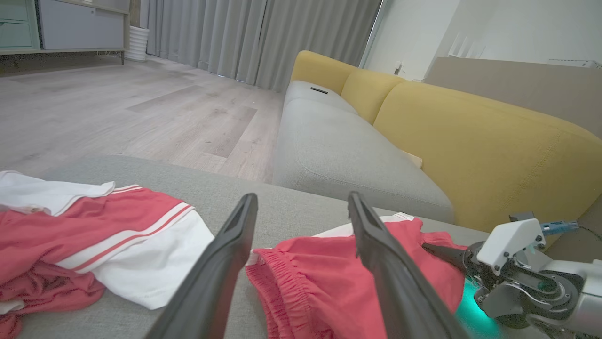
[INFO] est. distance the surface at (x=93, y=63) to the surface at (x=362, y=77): 2522 mm.
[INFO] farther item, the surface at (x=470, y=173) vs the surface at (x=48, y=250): The surface at (x=470, y=173).
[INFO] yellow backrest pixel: (x=470, y=141)
